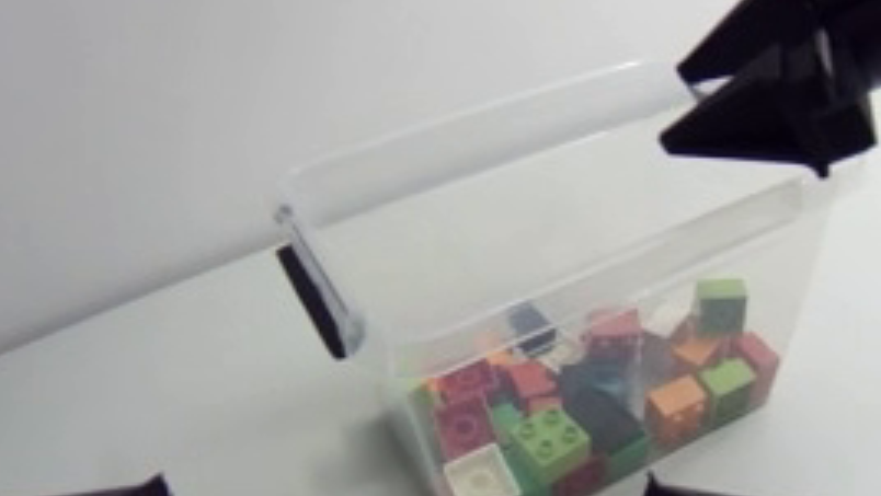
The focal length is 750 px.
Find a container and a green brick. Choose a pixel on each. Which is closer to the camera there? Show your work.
Container: at (540, 366), depth ≈ 32.1 cm
Green brick: at (731, 379), depth ≈ 39.8 cm
Comparison: 32.1 < 39.8
Answer: container
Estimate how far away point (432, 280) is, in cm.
46.3
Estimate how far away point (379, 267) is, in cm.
44.5
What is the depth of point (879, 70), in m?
0.272
